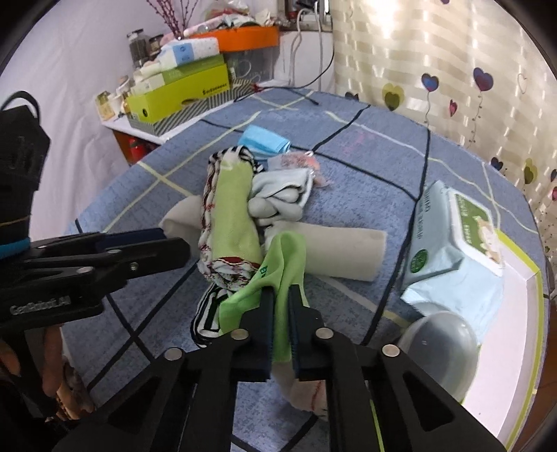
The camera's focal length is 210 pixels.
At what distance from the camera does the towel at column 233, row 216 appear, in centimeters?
Roughly 14.7 cm

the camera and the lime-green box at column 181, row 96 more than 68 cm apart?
No

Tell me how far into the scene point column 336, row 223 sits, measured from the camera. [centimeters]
Roughly 21.9 cm

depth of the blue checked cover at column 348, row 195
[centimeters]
Roughly 24.2 cm

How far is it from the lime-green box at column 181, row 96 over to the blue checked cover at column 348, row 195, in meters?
Roughly 0.483 m

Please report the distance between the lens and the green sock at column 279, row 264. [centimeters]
Roughly 12.9 cm

